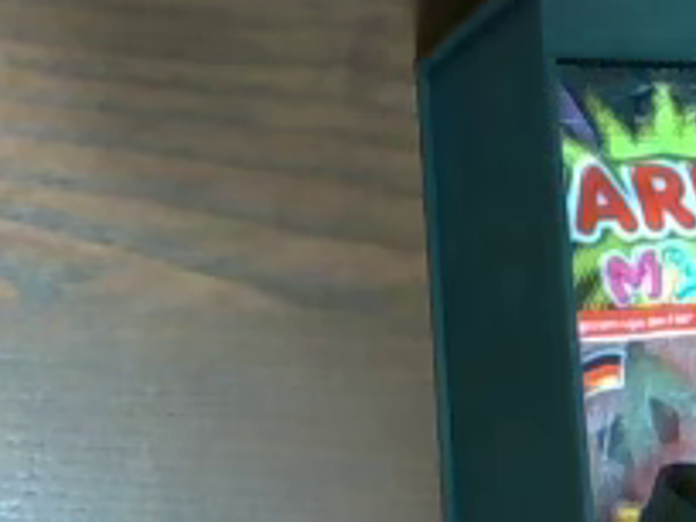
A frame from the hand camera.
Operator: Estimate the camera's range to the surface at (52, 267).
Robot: 30.0 cm
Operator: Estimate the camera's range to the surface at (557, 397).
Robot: 24.4 cm
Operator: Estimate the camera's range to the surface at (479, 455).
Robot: 28.4 cm
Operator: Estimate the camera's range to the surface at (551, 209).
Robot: 24.5 cm
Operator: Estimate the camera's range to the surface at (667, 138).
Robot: 32.8 cm
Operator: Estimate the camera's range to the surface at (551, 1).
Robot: 26.6 cm
